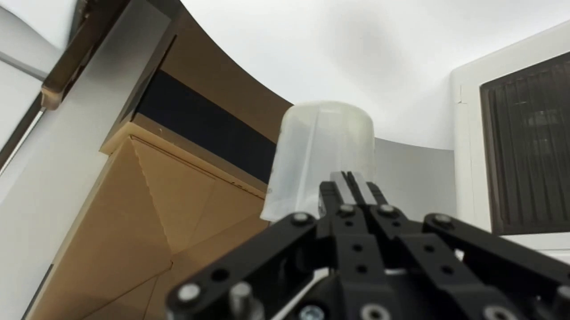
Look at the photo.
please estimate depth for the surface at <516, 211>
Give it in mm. 309
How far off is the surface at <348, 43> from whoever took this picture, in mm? 469
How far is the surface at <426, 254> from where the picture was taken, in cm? 9.7
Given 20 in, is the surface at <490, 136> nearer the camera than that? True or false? true
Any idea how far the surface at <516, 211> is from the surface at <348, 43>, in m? 0.298
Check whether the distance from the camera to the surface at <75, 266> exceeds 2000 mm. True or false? false
